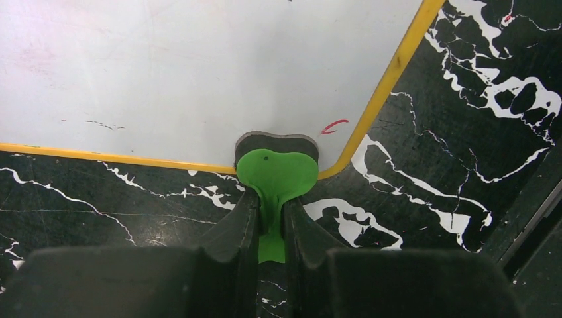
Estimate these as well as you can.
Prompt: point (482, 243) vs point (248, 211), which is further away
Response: point (482, 243)

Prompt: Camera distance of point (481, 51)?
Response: 0.147 m

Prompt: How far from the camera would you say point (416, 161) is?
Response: 0.160 m

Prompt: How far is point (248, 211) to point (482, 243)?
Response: 0.153 m

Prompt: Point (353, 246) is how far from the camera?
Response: 0.171 m

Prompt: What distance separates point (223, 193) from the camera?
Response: 0.162 m

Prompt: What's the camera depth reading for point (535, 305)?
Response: 0.186 m

